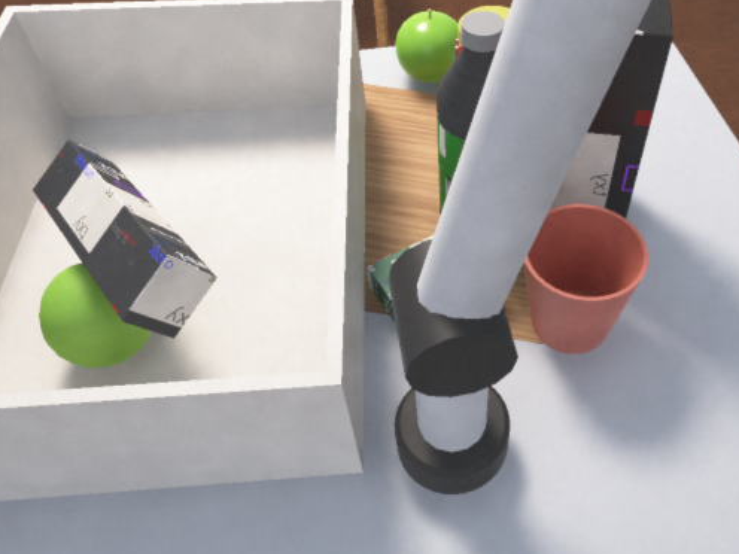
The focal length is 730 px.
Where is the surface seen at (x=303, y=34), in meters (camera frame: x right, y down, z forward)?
(-0.059, -0.224, 0.685)

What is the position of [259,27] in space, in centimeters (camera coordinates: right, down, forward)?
(-9.7, -22.8, 68.0)

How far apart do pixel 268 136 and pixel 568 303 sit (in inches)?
14.63

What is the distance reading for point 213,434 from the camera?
0.456 m

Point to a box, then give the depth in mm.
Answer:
(122, 242), 489 mm

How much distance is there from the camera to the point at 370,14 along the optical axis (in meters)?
1.941

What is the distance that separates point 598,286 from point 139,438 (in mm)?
342

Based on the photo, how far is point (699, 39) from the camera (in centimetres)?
176.8

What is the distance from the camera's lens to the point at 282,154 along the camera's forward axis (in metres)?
0.709

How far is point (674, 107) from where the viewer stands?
71.0cm

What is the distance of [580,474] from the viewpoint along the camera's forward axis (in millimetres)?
488

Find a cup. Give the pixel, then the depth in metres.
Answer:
[581,267], 0.558 metres

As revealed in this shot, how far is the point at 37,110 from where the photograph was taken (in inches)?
27.89

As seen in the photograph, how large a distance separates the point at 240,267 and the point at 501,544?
12.08 inches

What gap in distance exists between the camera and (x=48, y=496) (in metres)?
0.521

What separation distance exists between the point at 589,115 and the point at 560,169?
0.027 metres
